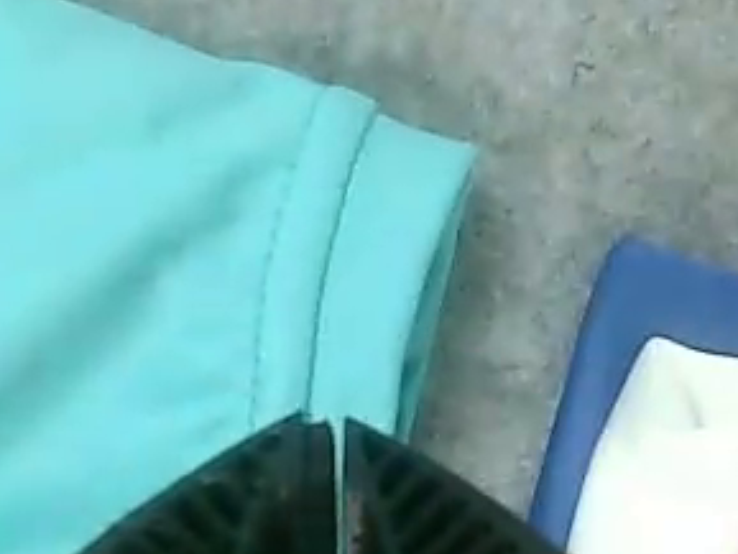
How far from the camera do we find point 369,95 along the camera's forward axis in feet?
0.581

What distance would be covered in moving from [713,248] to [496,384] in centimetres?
4.1

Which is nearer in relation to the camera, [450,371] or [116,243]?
[116,243]

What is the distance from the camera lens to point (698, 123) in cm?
18.0

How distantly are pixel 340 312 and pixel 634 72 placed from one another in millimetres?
59

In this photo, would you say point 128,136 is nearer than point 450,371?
Yes

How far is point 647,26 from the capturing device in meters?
0.176

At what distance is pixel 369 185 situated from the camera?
164mm

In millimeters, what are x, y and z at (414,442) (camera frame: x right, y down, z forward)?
(8, 27, 189)

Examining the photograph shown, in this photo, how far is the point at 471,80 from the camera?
0.177 metres

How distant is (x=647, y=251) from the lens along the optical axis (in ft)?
0.574

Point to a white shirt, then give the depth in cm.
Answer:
(700, 468), 16.1 cm

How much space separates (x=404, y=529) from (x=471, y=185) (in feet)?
0.260

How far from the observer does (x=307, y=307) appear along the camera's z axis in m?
0.164

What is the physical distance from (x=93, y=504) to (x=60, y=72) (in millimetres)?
63

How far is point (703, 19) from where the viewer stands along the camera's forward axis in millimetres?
176

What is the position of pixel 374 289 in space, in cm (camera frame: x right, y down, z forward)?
(0.1, 0.2, 16.3)

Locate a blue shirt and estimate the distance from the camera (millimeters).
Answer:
(611, 340), 177 millimeters
